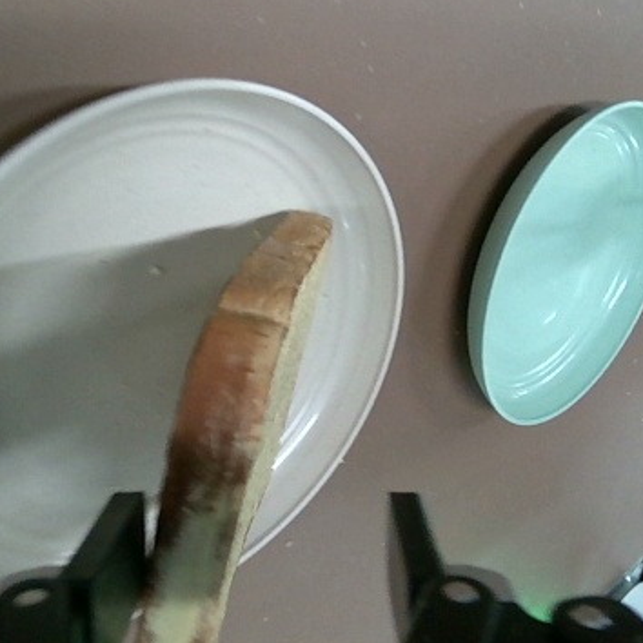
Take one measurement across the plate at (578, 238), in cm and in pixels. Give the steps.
Actual span: about 19.8 cm
Opposite edges: (501, 415), (640, 102)
Apparent span = sqrt((640 - 501)^2 + (415 - 102)^2) = 342 px
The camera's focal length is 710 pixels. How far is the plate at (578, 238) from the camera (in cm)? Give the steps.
Depth = focal length * actual span / apparent span = 710 * 19.8 / 342 = 41.1 cm
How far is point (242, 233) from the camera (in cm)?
26.2
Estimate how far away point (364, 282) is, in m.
0.303
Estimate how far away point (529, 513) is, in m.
0.557
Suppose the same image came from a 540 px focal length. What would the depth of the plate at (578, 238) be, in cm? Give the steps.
Depth = focal length * actual span / apparent span = 540 * 19.8 / 342 = 31.3 cm
